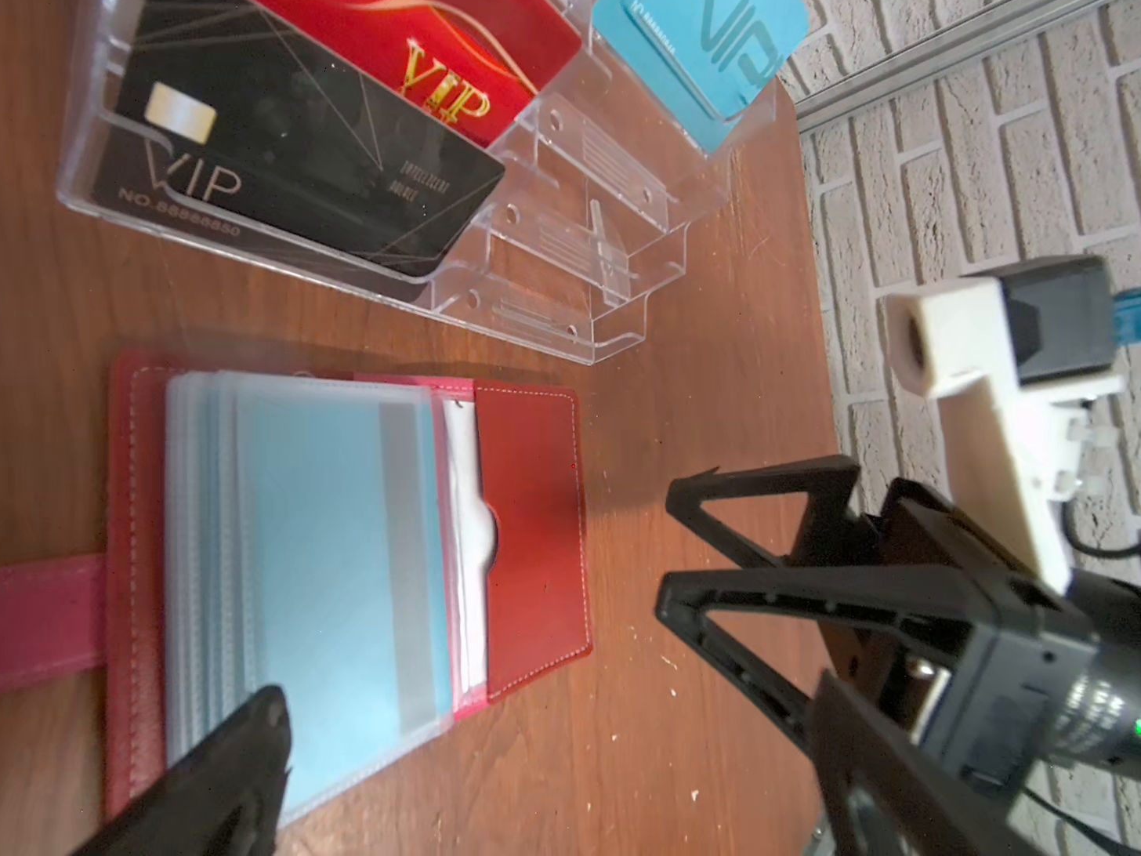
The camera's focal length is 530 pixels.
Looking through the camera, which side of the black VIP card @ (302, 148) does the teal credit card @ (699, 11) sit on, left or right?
right
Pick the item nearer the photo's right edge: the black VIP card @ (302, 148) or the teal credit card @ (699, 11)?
the teal credit card
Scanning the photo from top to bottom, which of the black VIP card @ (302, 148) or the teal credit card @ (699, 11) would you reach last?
the black VIP card
